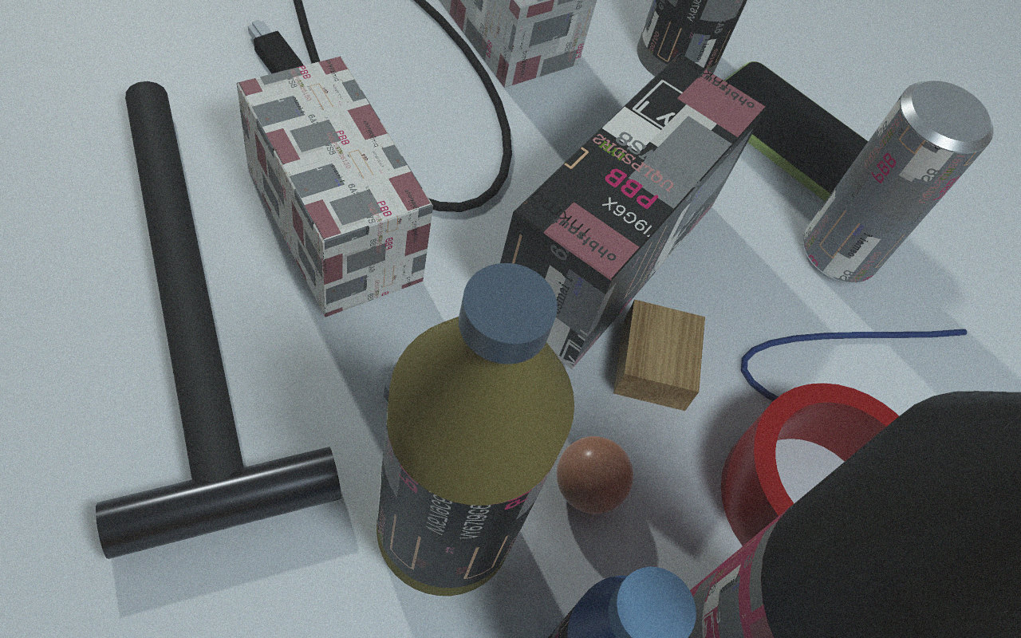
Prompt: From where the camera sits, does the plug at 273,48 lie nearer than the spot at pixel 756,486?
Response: No

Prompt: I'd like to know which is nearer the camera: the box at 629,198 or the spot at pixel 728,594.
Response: Depth-wise, of the box at 629,198 and the spot at pixel 728,594, the nearer is the spot at pixel 728,594.

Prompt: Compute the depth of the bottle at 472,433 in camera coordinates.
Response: The depth of the bottle at 472,433 is 0.310 meters.

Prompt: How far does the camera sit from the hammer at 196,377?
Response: Looking through the camera, the hammer at 196,377 is about 0.460 meters away.

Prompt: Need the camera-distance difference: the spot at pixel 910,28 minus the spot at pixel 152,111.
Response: The spot at pixel 910,28 sits deeper in the scene than the spot at pixel 152,111, by 0.202 meters.

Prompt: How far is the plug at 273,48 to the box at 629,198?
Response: The 3D distance between the plug at 273,48 and the box at 629,198 comes to 0.283 meters.

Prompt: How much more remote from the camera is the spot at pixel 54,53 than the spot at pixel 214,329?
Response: The additional distance from the camera to the spot at pixel 54,53, beyond the spot at pixel 214,329, is 0.105 meters.

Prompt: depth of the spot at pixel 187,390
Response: Measured from the camera, the spot at pixel 187,390 is 0.458 meters away.

